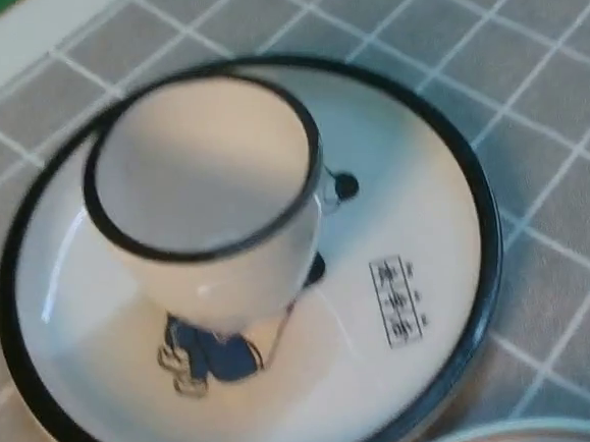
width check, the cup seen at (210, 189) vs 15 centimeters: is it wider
Nope.

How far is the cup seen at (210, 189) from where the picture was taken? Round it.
31 centimeters.

